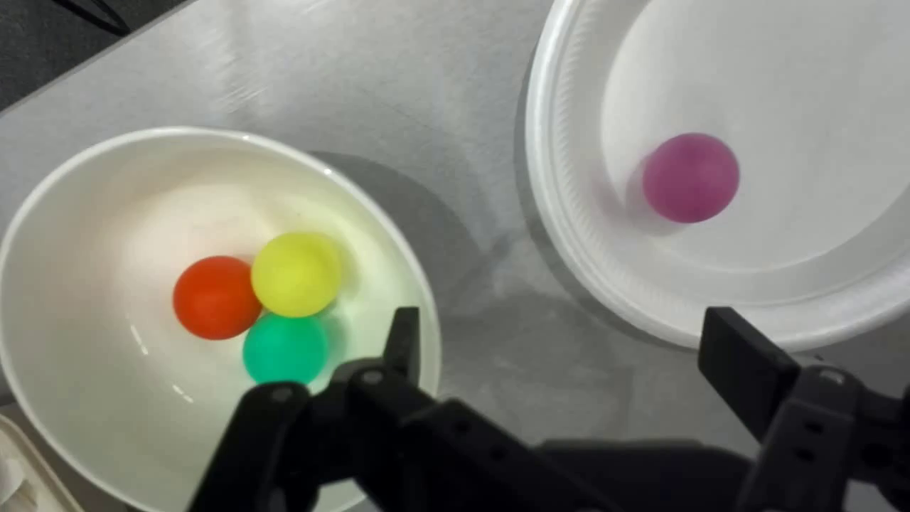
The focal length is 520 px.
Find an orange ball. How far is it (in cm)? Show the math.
Position in the image: (218, 298)
Endpoints: (203, 258), (226, 338)
Size in pixels = √((226 − 203)² + (338 − 258)²) = 83 px
Actual size ≈ 4.0 cm
Depth = focal length × actual size ÷ size in pixels = 520 × 4.0 ÷ 83 = 25.1 cm
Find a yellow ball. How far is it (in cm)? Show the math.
Position in the image: (298, 275)
Endpoints: (251, 274), (344, 274)
Size in pixels = 344 − 251 = 93 px
Actual size ≈ 4.2 cm
Depth = focal length × actual size ÷ size in pixels = 520 × 4.2 ÷ 93 = 23.5 cm
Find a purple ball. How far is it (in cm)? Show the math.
Position in the image: (692, 178)
Endpoints: (690, 133), (690, 223)
Size in pixels = 223 − 133 = 90 px
Actual size ≈ 4.0 cm
Depth = focal length × actual size ÷ size in pixels = 520 × 4.0 ÷ 90 = 23.1 cm
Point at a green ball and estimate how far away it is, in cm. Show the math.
Position in the image: (286, 348)
Endpoints: (243, 347), (329, 349)
Size in pixels = √((329 − 243)² + (349 − 347)²) = 86 px
Actual size ≈ 4.0 cm
Depth = focal length × actual size ÷ size in pixels = 520 × 4.0 ÷ 86 = 24.2 cm
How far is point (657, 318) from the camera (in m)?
0.259
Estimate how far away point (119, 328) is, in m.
0.255
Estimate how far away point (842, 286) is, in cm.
26.1
